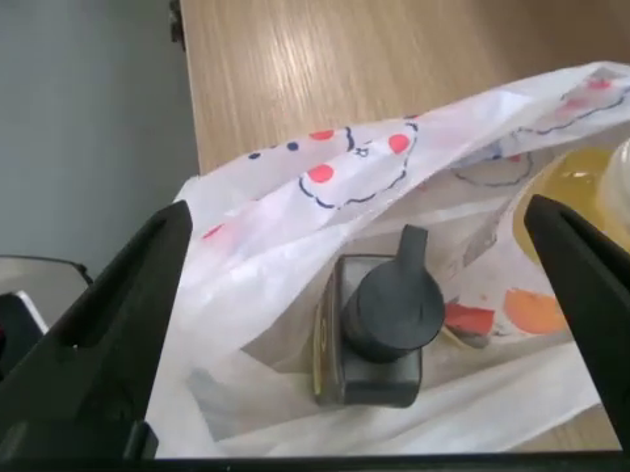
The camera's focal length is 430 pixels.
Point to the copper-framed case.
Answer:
I can't tell, because I don't see any copper-framed case.
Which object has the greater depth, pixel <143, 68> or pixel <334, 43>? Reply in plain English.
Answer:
Farther: pixel <143, 68>
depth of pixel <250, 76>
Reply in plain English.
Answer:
About 32.1 cm.
